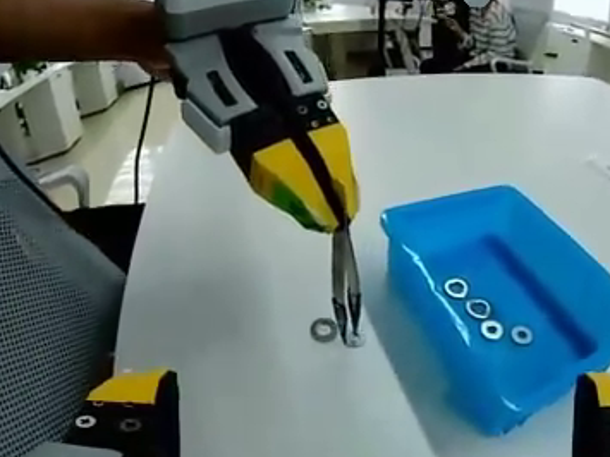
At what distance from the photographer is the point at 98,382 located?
237mm

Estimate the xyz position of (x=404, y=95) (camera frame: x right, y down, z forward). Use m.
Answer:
(0.179, -0.250, 0.628)

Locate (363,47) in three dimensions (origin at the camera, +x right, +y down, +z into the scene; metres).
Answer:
(0.417, -1.453, 2.631)

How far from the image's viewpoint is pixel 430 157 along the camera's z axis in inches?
16.64

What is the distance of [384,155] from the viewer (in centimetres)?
43.5

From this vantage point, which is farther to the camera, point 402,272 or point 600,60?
point 600,60

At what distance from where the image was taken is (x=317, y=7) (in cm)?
269.0

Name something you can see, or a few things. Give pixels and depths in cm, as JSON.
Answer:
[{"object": "tweezers", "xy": [344, 279], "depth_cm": 18.1}]

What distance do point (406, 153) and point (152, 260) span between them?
0.318 meters

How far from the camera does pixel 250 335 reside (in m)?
0.245

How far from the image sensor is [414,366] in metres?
0.210

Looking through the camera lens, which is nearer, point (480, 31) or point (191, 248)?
point (191, 248)

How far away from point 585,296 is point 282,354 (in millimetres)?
211

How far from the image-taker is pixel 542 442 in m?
0.148

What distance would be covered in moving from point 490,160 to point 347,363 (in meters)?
0.327

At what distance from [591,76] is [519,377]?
3.229 metres

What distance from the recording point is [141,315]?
267 mm

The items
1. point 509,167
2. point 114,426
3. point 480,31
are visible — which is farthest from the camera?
point 480,31
